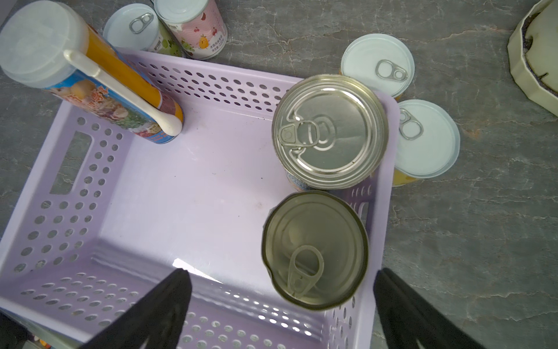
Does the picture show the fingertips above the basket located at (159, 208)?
No.
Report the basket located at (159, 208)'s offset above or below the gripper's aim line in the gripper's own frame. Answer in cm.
In the gripper's frame, the vertical correction needed to align with the basket located at (159, 208) is 7.2 centimeters down.
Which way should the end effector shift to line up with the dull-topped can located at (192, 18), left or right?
In this image, the dull-topped can located at (192, 18) sits on the gripper's left.
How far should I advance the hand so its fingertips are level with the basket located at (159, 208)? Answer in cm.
The gripper's remaining advance to be level with the basket located at (159, 208) is 14.8 centimeters.
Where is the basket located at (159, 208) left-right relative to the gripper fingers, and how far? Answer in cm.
Centering the tool tip on the basket located at (159, 208) calls for a sideways translation of 16.2 centimeters left.
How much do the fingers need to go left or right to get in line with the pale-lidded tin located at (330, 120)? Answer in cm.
The lateral move that lines the hand up with the pale-lidded tin located at (330, 120) is 3.6 centimeters right.
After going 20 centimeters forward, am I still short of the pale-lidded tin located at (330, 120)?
no
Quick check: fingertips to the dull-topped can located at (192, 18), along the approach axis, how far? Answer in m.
For the fingertips to be even with the dull-topped can located at (192, 18), the arm must advance 0.229 meters.
